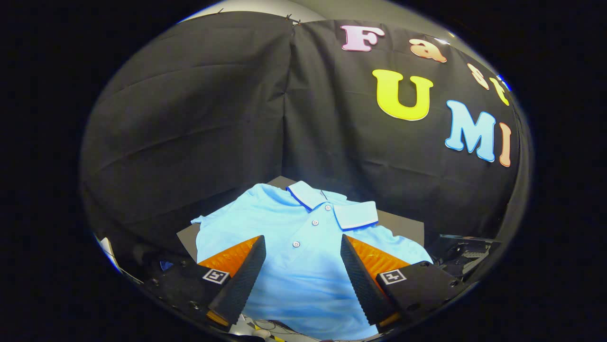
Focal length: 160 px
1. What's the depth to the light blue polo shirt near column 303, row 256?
0.17 m
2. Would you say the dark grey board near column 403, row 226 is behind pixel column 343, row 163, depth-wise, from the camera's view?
no
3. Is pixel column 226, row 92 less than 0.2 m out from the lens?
no
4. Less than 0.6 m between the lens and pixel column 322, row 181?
no
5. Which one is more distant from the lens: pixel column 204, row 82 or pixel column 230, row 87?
pixel column 230, row 87
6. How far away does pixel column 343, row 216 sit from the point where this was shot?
0.24 m
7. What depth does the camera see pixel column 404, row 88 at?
0.55 m
